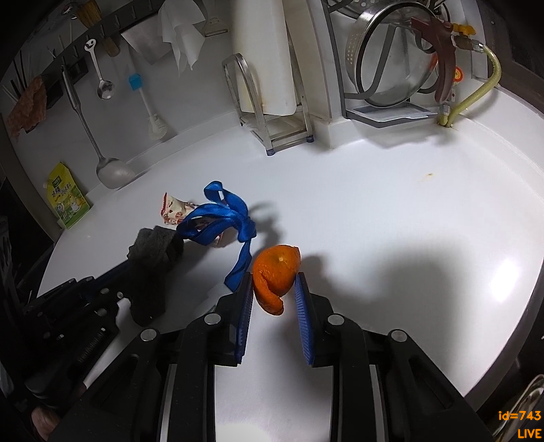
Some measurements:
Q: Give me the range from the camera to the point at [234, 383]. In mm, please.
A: About 116mm.
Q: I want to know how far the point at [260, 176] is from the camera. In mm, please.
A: About 274mm.
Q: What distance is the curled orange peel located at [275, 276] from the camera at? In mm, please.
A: About 109mm.
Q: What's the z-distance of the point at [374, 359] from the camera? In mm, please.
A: About 63mm.
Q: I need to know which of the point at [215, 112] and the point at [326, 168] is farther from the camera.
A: The point at [215, 112].
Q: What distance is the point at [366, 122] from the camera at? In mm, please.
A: About 229mm.
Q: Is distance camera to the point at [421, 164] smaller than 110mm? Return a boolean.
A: False
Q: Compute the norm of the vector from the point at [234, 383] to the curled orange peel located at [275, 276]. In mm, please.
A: About 87mm.
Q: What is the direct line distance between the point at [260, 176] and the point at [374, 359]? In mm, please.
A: About 251mm.
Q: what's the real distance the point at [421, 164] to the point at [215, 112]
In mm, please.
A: About 444mm.
